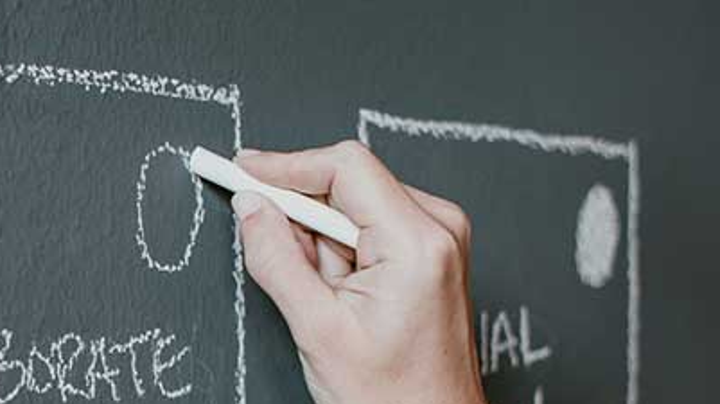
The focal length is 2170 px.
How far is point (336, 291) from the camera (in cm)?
81.5
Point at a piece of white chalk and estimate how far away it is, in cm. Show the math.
Location: (277, 196)
Opposite edges: (191, 155), (360, 237)
Size in pixels = sqrt((360 - 191)^2 + (237 - 155)^2) = 188 px
True size ≈ 7.0 cm
Distance = focal length * true size / size in pixels = 2170 * 7.0 / 188 = 80.8 cm
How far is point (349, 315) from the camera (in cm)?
80.6
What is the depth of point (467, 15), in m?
0.927
